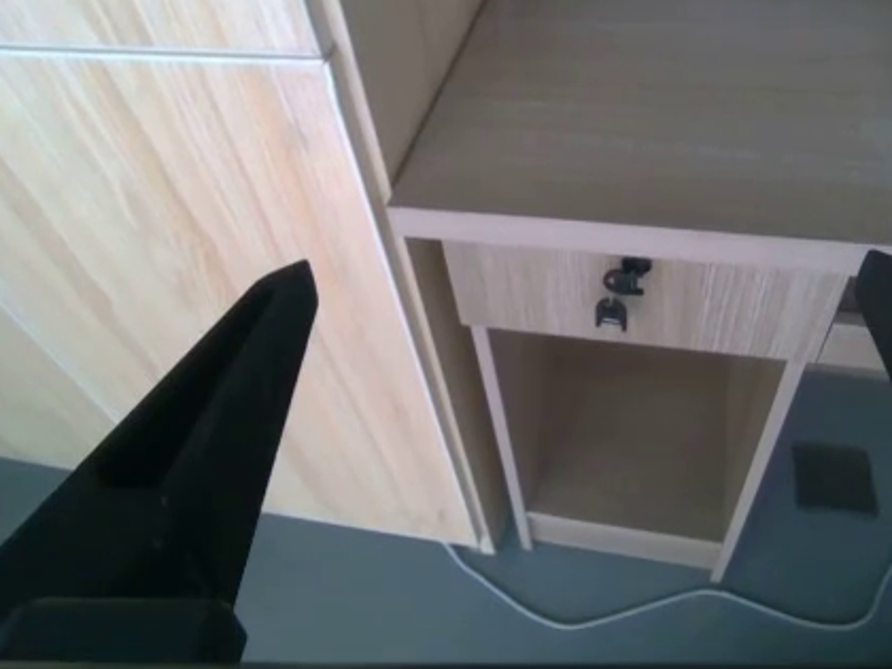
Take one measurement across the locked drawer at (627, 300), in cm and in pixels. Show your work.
Real size ~ 28.6 cm
Edges: (454, 287), (830, 317)
Apparent size = sqrt((830 - 454)**2 + (317 - 287)**2) = 377 px
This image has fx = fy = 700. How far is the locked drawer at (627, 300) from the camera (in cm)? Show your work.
Depth = focal length * real size / apparent size = 700 * 28.6 / 377 = 53.1 cm
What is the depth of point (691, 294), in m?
0.518
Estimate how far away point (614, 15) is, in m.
0.624
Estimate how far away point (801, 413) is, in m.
1.112
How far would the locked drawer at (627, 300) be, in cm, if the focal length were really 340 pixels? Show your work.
Depth = focal length * real size / apparent size = 340 * 28.6 / 377 = 25.8 cm
